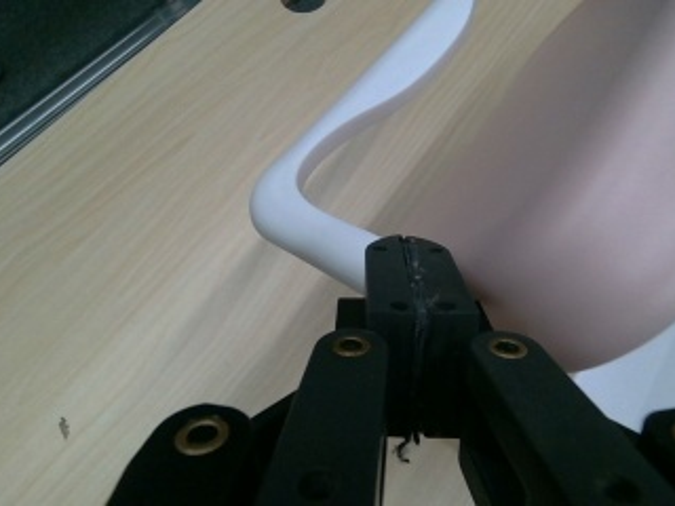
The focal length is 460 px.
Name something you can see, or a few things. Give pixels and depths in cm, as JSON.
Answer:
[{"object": "lid", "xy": [657, 159], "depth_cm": 10.8}]

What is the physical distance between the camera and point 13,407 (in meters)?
0.339

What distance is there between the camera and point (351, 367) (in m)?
0.068

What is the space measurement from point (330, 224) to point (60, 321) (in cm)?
30.7

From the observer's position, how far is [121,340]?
0.355 meters

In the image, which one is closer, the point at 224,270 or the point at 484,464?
the point at 484,464

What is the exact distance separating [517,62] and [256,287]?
0.338 metres

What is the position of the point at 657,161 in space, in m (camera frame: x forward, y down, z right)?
(0.108, -0.023, 0.079)

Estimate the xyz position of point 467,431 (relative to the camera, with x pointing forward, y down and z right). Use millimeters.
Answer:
(80, 32, 23)

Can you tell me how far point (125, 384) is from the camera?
0.342 m

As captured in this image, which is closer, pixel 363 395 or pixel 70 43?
pixel 363 395

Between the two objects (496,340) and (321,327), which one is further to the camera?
(321,327)

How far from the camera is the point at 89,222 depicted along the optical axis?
1.295 ft

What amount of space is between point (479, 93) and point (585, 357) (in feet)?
1.269

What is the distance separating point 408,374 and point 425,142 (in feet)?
1.181

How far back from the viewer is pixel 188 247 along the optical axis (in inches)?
15.05

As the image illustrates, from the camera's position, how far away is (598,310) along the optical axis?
9.0 centimetres

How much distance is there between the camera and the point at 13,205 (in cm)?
40.4
